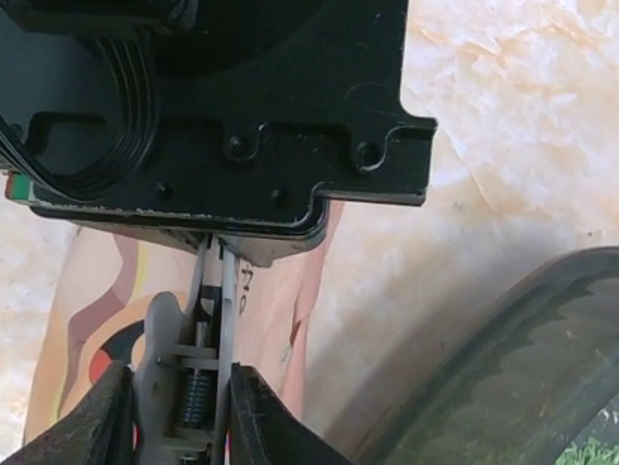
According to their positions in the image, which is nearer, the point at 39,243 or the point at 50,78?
the point at 50,78

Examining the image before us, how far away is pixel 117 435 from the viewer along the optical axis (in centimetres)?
10.0

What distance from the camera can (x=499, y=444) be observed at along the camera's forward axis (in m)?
0.252

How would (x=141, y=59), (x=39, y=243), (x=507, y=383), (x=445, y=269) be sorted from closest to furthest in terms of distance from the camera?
(x=141, y=59) < (x=507, y=383) < (x=39, y=243) < (x=445, y=269)

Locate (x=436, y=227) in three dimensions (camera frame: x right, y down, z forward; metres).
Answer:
(0.070, -0.002, 0.386)

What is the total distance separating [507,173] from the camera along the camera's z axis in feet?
1.339

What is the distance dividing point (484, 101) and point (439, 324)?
13.8 cm

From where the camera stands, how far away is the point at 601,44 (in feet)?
1.477

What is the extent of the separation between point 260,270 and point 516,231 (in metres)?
0.213

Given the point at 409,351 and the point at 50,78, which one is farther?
the point at 409,351

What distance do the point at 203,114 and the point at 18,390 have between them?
0.798 ft

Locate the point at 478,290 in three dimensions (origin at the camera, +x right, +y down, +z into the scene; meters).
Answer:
(0.094, 0.034, 0.386)

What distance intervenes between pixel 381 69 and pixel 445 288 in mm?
286

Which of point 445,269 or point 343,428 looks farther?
point 445,269

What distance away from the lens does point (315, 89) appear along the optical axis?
0.107m

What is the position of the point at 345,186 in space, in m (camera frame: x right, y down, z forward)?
(0.005, -0.007, 0.109)

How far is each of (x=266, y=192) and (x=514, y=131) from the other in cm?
33.6

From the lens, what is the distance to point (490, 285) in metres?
0.389

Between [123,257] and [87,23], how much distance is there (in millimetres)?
166

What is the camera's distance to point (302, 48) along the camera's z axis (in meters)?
0.107

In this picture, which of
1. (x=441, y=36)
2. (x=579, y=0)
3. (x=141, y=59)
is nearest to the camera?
(x=141, y=59)

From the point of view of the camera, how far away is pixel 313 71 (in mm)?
107

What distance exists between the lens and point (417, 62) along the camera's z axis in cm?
40.4
